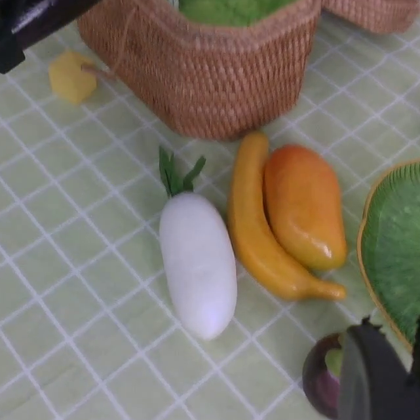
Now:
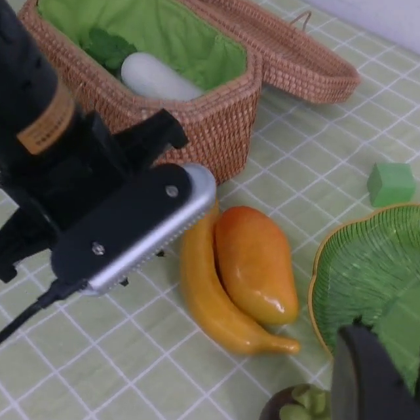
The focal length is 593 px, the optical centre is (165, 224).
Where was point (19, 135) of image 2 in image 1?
moved
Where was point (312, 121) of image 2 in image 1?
[369, 53]
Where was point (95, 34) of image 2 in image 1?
out of view
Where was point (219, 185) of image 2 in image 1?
[270, 122]
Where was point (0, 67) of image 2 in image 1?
moved
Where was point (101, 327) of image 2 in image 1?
[151, 267]
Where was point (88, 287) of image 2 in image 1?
moved
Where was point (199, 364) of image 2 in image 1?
[245, 305]
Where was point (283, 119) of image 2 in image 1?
[338, 50]
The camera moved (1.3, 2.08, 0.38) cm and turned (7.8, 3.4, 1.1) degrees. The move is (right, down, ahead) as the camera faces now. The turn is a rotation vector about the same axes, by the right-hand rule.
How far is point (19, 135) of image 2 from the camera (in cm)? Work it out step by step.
Same point in image 1: it moved, so can't triangulate
Estimated depth ≈ 30.7 cm
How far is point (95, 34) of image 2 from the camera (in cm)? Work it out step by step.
Same point in image 1: out of view, so can't triangulate
Estimated depth ≈ 66.6 cm
